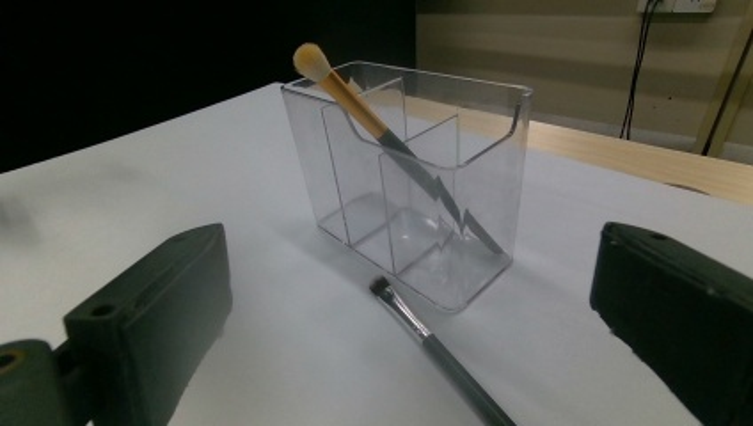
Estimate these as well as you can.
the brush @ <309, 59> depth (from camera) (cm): 14.7
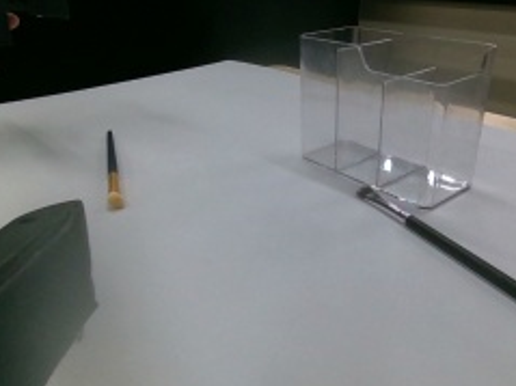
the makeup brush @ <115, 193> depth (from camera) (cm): 32.5
